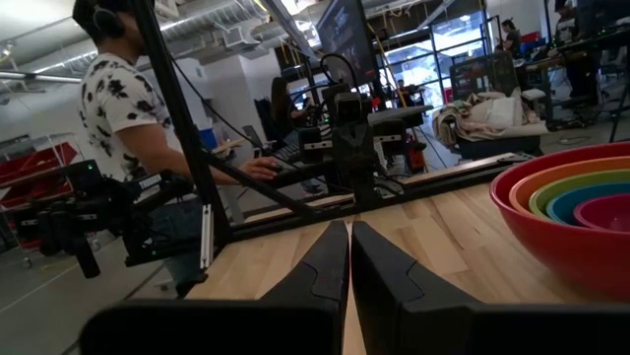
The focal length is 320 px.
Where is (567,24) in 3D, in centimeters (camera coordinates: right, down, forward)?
(272.5, -168.6, 345.3)

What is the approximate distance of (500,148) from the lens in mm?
1913

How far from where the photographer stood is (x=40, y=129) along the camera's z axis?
10.992 ft

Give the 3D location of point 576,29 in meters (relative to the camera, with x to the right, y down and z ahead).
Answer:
(2.773, -1.604, 3.394)

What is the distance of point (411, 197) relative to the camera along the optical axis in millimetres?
715

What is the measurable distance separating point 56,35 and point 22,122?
985 mm

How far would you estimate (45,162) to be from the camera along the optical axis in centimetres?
316.4

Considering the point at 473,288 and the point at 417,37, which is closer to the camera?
the point at 473,288

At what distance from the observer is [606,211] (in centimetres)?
35.8

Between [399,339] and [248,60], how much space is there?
5.028 m

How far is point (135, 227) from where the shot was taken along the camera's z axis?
2.590 ft

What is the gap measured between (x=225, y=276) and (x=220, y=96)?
438.4 centimetres

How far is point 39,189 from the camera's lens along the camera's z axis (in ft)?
10.396

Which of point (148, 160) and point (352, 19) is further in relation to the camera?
point (352, 19)

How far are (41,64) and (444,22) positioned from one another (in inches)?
197.08

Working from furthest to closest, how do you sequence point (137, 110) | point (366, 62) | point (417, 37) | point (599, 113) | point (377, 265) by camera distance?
point (417, 37)
point (599, 113)
point (366, 62)
point (137, 110)
point (377, 265)

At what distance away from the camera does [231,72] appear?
455.9 centimetres

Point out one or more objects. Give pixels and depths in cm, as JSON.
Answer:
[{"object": "person", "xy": [129, 129], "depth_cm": 93.7}]
